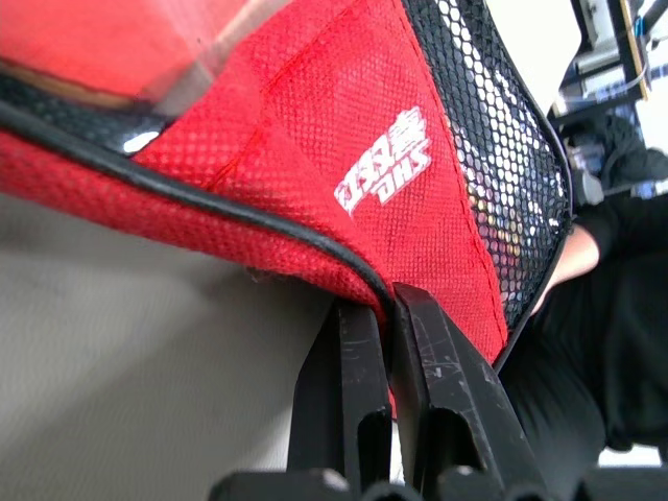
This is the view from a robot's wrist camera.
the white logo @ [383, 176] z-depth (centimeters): 10
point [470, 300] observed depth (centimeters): 13
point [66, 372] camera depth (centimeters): 7
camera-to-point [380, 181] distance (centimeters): 10
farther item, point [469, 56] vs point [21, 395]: point [469, 56]
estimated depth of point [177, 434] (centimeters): 8
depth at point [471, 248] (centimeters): 13
